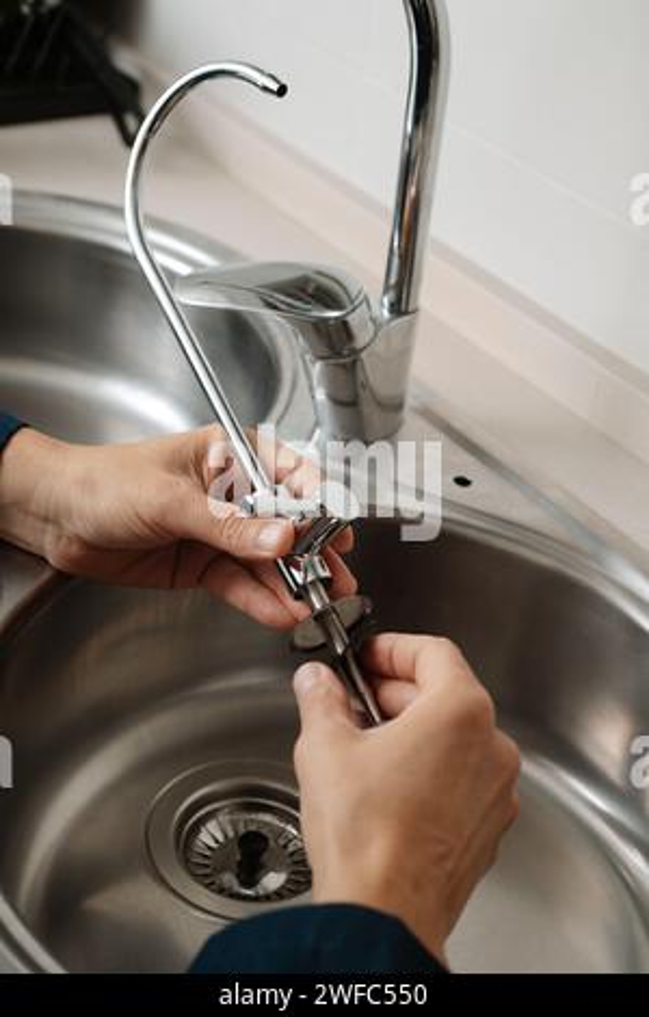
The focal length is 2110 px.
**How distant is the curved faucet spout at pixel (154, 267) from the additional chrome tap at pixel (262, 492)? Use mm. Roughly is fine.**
approx 160 mm

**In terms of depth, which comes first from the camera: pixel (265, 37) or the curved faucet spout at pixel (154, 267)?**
The curved faucet spout at pixel (154, 267), by the look of it.

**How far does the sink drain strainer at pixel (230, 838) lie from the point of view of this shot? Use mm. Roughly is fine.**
Roughly 1184 mm from the viewpoint.

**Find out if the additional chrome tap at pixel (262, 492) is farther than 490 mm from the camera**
Yes.

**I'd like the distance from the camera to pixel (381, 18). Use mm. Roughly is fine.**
It's roughly 1364 mm from the lens.

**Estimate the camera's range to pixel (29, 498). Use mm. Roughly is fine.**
1155 mm or so.

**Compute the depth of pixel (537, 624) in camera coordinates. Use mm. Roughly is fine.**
1215 mm.

